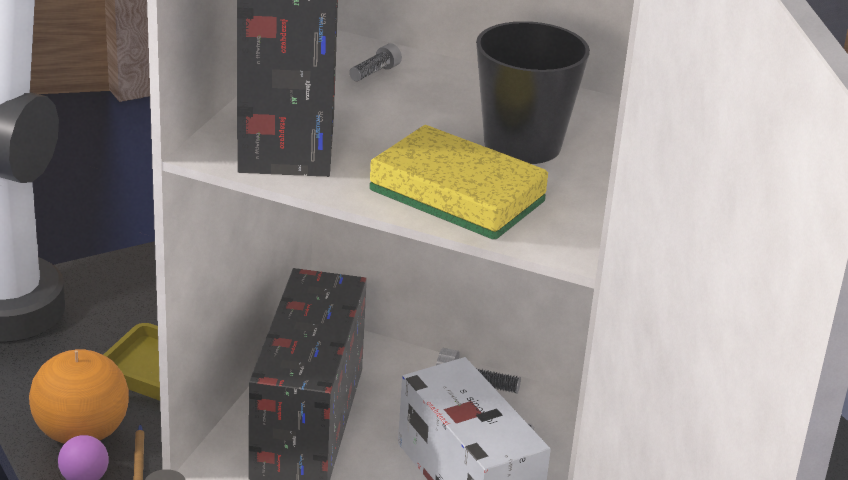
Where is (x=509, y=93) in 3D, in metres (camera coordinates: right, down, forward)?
(0.060, -0.103, 1.173)

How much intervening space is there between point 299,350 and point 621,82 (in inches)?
13.07

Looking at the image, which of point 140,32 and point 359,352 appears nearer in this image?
point 359,352

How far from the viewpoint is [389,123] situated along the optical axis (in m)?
1.249

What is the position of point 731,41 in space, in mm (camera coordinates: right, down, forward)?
(152, -98, 820)

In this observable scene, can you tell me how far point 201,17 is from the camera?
1183 mm

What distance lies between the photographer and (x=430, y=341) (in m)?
1.504

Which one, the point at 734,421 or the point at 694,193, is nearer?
the point at 734,421

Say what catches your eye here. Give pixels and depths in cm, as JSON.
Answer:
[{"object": "box", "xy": [466, 428], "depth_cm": 130.0}, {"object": "ball", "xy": [83, 458], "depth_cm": 131.4}]

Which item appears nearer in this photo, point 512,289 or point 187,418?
point 187,418

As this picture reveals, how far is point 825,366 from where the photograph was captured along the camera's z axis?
714 millimetres

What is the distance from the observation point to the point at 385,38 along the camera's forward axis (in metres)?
1.366

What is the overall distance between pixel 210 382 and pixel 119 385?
0.074 metres

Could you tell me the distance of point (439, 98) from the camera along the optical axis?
4.227 ft

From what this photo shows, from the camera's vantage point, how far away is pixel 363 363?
1.485 meters

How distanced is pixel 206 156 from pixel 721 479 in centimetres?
49.4

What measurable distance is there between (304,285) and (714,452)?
0.603m

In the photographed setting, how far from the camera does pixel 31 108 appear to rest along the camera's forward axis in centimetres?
139.8
